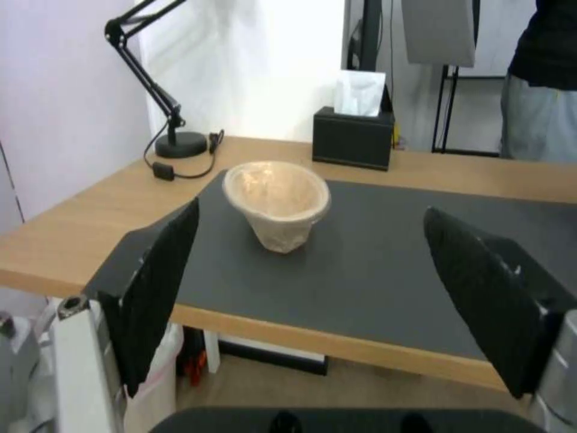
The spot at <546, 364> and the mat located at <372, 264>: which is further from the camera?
the mat located at <372, 264>
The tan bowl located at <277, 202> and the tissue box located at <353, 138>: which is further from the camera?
the tissue box
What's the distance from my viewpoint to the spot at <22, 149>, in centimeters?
84.0 cm
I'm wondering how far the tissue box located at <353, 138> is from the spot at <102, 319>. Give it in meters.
0.707 m
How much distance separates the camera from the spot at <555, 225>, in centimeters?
52.0 cm
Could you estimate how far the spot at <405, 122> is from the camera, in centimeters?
295.2 cm
